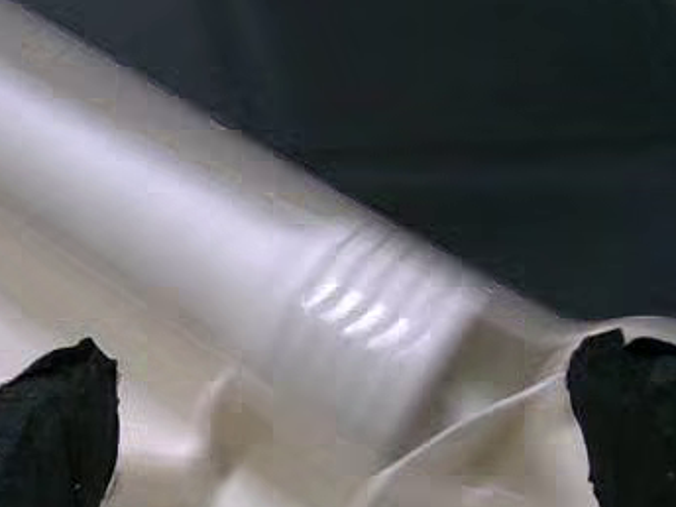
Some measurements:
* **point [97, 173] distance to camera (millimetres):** 159
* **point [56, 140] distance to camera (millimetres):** 164
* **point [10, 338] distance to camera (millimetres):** 153
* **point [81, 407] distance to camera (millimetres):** 87
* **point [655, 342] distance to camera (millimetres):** 96
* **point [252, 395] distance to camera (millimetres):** 163
